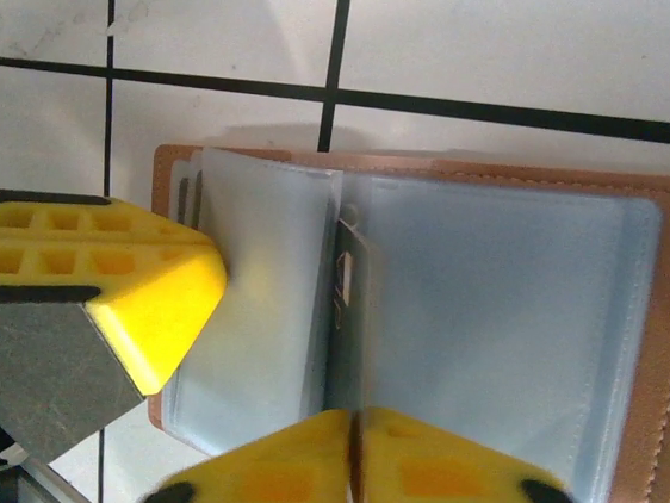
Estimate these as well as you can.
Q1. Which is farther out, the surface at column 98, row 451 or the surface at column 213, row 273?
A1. The surface at column 98, row 451

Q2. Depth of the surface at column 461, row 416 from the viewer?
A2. 10.5 cm

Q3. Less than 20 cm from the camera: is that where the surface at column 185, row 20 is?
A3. Yes

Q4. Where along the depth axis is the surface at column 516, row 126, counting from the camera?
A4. 10.3 cm

